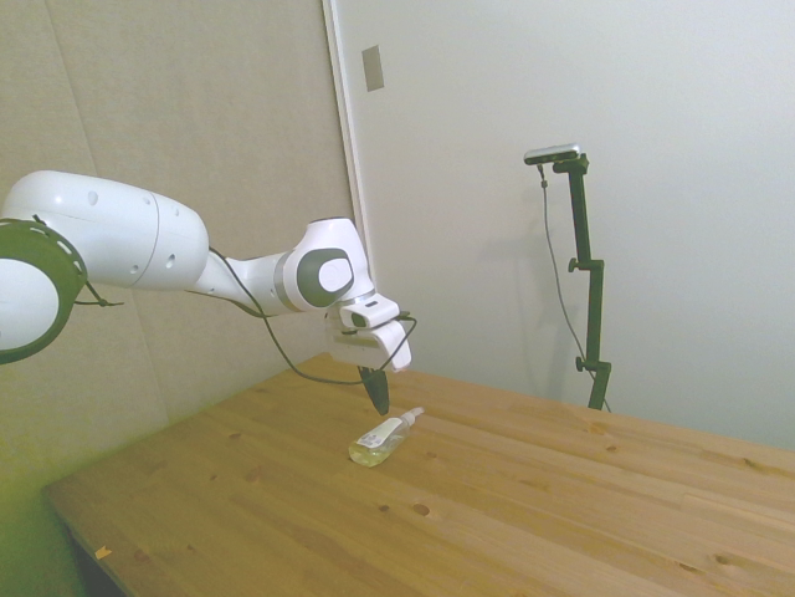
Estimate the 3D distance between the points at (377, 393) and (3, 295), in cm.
57.2
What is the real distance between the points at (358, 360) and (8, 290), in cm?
53.8
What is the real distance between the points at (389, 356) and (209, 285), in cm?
28.1
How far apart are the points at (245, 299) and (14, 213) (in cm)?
33.7
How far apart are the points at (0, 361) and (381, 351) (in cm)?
48.8
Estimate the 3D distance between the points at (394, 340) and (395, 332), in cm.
1.2
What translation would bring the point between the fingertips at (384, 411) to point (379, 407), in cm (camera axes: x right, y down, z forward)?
-0.8, -1.0, -1.5
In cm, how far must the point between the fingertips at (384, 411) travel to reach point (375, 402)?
2.5
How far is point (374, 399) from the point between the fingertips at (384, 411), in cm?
3.0
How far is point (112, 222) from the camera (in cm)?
47.3
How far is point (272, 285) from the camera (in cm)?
71.9
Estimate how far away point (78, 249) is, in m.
0.455
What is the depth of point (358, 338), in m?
0.823
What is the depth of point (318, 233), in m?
0.750
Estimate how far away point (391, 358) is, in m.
0.758
